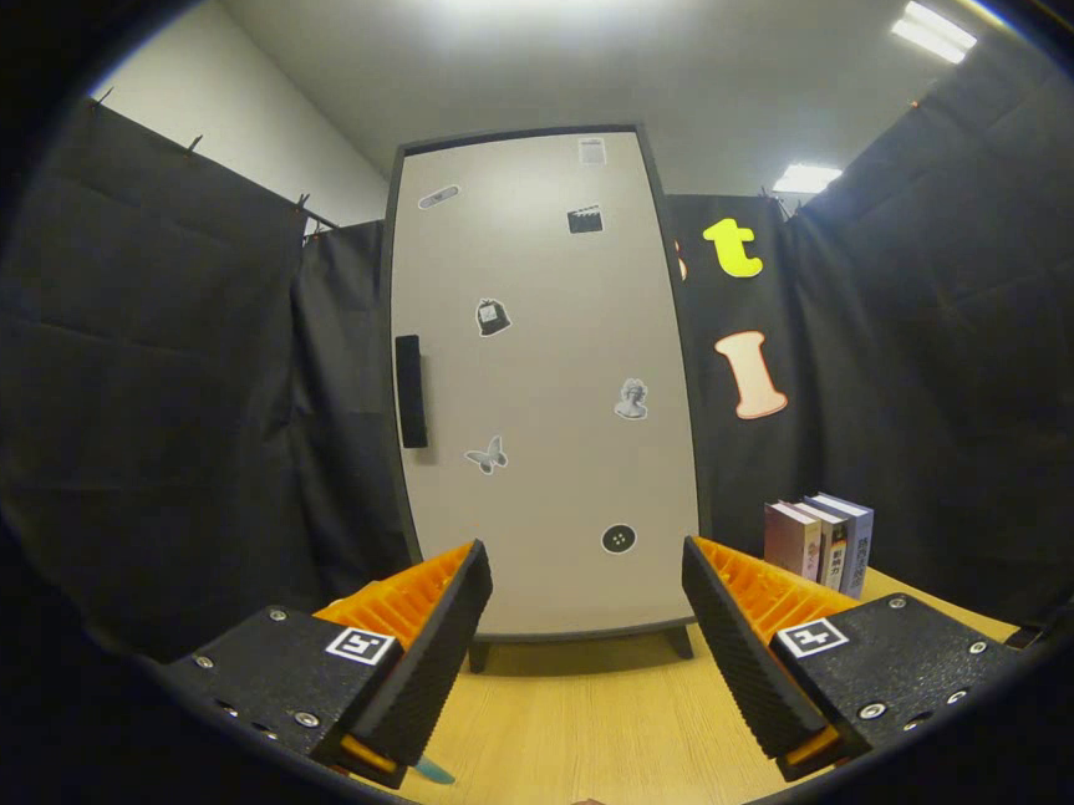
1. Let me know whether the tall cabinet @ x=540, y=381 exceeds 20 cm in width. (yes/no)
yes
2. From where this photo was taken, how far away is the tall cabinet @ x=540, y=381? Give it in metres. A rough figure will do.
0.43 m from the camera.
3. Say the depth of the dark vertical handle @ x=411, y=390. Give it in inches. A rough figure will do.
Looks like 16 in.
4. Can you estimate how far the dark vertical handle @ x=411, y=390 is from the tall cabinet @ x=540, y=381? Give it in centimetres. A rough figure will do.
14 cm
